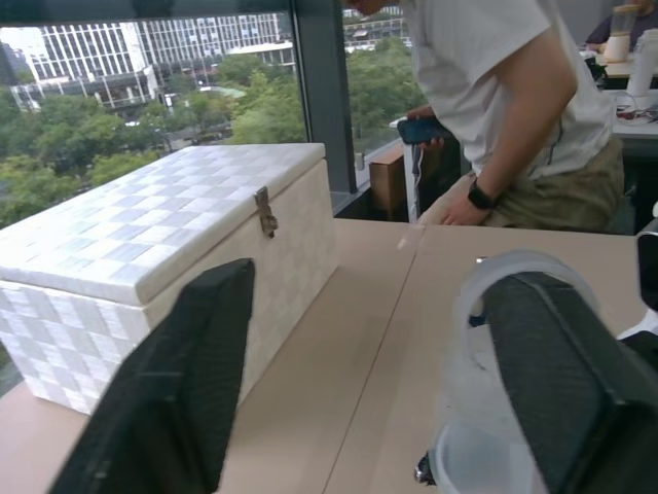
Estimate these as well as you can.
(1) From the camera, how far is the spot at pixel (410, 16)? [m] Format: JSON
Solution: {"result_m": 0.763}
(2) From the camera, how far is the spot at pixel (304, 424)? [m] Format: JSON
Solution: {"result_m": 0.355}
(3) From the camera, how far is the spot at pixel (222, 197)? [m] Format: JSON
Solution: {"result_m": 0.378}
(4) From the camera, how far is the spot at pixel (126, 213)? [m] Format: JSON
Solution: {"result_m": 0.373}
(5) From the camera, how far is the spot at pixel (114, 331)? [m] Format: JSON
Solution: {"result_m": 0.300}
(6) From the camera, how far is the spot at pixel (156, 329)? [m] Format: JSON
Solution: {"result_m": 0.071}
